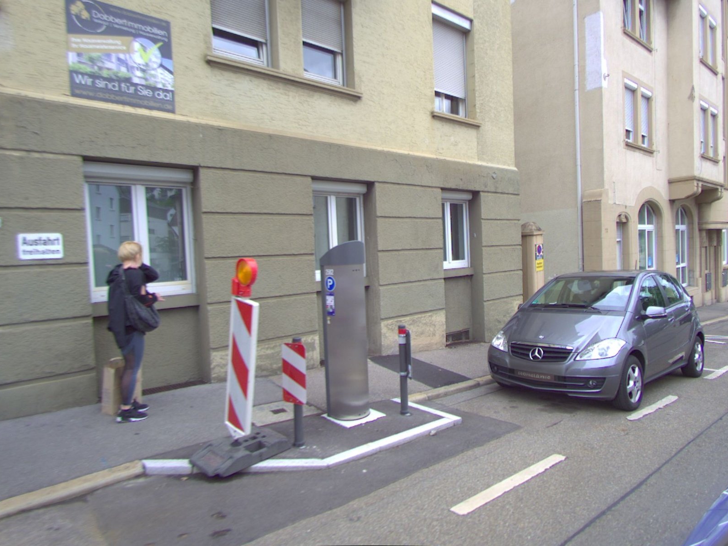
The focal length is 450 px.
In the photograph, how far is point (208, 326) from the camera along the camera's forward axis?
5.47m

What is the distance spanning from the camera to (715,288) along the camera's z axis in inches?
759

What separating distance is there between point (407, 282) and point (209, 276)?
331 cm

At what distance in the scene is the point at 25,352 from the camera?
171 inches

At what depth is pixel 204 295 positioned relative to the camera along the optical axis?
552cm

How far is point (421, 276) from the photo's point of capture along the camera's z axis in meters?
7.73

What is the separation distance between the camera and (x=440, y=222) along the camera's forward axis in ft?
26.3

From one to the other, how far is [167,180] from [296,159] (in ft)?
5.41

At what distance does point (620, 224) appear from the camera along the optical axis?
13801 mm

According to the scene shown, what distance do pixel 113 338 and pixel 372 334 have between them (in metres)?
3.96

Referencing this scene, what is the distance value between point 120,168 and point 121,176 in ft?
0.48

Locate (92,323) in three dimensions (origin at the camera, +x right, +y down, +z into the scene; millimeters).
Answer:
(-2765, 492, 4666)

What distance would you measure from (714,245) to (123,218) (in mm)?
22842

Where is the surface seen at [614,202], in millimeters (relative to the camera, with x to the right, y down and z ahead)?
(7203, -1943, 12781)

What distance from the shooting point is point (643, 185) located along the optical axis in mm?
14157

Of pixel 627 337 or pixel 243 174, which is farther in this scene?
pixel 243 174

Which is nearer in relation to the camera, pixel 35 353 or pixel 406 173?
pixel 35 353

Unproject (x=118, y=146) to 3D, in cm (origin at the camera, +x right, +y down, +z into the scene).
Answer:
(-260, -128, 482)

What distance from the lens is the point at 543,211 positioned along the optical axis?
46.1 feet

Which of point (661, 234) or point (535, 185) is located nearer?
point (535, 185)

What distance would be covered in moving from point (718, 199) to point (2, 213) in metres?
22.9

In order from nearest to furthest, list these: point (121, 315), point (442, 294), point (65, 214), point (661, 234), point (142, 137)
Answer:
point (121, 315), point (65, 214), point (142, 137), point (442, 294), point (661, 234)

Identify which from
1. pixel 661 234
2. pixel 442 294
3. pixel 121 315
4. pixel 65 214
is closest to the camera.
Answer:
pixel 121 315
